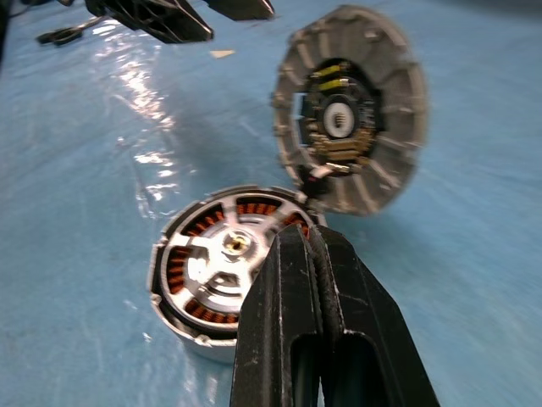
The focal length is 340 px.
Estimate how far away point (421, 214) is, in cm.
20.6
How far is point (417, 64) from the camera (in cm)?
12.6
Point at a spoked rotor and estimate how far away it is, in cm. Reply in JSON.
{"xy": [222, 251], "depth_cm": 17.5}
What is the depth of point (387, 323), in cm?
6.3
